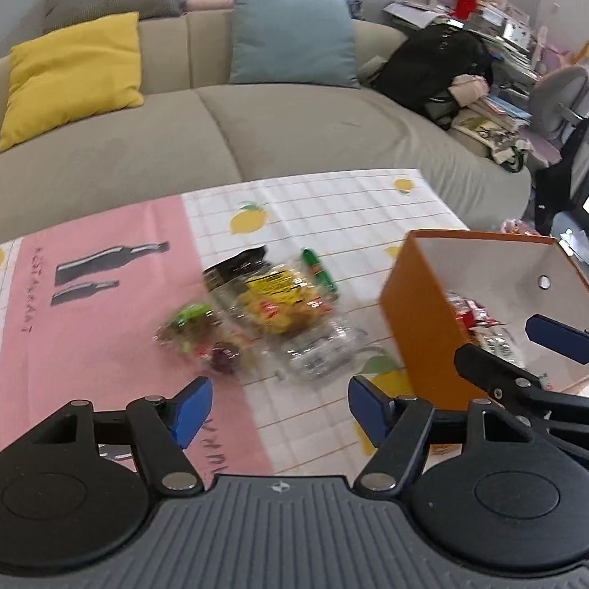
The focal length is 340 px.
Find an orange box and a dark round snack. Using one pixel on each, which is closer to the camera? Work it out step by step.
Orange box: pixel (498, 271), depth ≈ 41.9 cm
Dark round snack: pixel (226, 354), depth ≈ 32.5 cm
Comparison: 32.5 < 41.9
Answer: dark round snack
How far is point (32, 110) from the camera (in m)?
0.620
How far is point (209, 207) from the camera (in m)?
0.512
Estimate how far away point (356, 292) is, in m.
0.427
